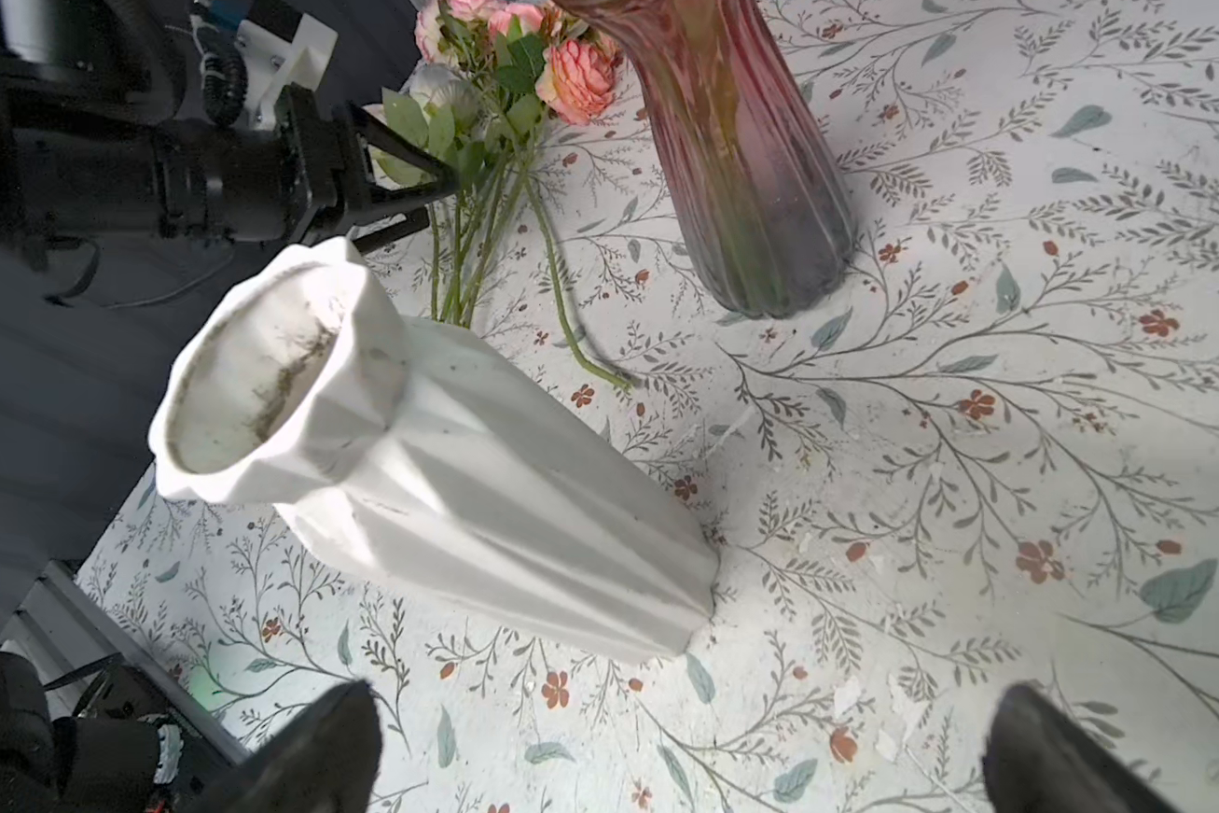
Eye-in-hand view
Q: The length of the white vase is what? Roughly is fine.
A: about 234 mm
Q: How much distance separates the camera from the white vase? Roughly is fine.
A: about 154 mm
